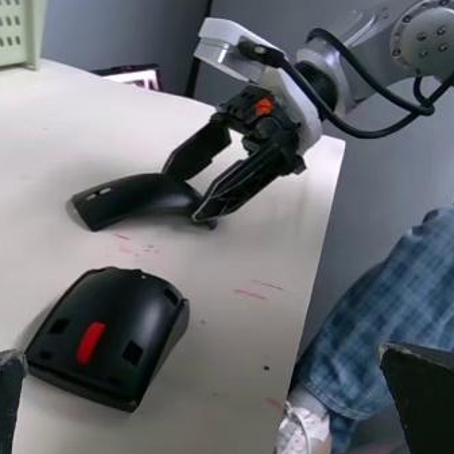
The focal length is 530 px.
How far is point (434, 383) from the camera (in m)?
0.086
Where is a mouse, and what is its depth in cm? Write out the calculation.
Pixel: (107, 337)
Edges: (58, 301), (161, 366)
Size in pixels = √((161 - 58)² + (366 - 301)²) = 122 px
Actual size ≈ 5.7 cm
Depth = focal length × actual size / size in pixels = 530 × 5.7 / 122 = 24.8 cm
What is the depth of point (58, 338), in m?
0.230
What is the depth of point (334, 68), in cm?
37.9
